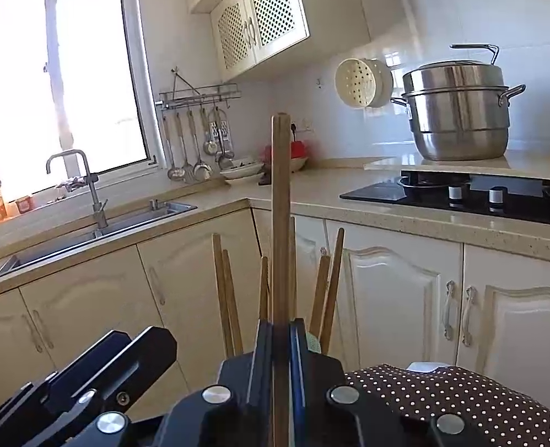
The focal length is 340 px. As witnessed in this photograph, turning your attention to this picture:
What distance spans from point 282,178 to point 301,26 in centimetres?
121.0

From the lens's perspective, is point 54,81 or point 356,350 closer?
point 356,350

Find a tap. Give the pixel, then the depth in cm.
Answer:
(96, 204), 131.3 cm

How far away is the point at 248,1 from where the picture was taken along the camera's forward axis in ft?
4.268

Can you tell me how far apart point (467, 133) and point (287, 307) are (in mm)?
780

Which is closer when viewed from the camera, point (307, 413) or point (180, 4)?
point (307, 413)

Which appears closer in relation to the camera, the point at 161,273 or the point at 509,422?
the point at 509,422

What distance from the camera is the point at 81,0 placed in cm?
133.2

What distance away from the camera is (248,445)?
62mm

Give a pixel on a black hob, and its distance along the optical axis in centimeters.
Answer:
(499, 202), 56.4 centimeters

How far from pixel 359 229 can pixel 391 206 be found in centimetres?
9.6

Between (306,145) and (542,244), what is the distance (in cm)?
148.6

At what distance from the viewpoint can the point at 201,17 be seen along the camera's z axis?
1600 millimetres

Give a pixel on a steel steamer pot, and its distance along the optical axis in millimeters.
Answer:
(460, 113), 692 millimeters

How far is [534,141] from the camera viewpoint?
808 mm

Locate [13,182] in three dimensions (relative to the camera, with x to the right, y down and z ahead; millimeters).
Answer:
(-1256, -220, 1271)

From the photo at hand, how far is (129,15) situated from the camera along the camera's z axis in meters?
1.455

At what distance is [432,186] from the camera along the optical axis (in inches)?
32.52

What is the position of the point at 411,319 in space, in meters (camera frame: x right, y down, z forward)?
(0.318, 0.221, 0.725)

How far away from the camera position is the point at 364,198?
2.799ft
